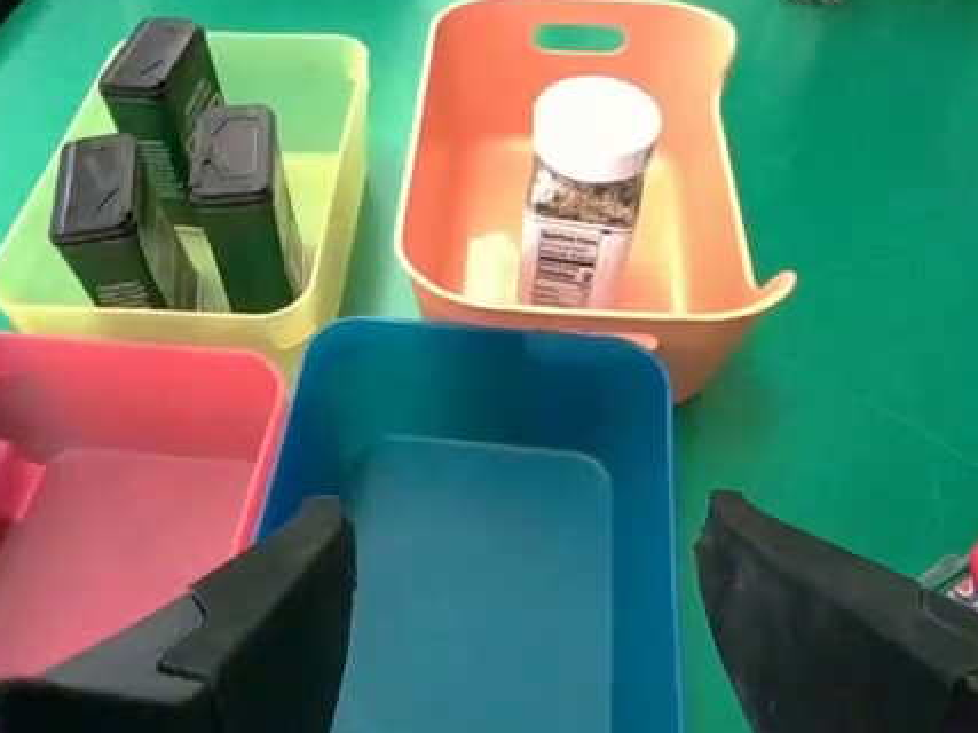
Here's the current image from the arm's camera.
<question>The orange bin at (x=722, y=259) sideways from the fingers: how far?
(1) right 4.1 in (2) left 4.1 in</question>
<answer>1</answer>
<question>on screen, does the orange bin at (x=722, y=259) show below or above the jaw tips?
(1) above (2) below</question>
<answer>1</answer>
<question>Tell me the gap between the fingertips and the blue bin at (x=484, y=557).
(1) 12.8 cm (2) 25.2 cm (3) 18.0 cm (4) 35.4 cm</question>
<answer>3</answer>
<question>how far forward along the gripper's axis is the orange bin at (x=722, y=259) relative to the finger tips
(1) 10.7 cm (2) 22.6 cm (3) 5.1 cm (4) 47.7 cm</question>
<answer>2</answer>
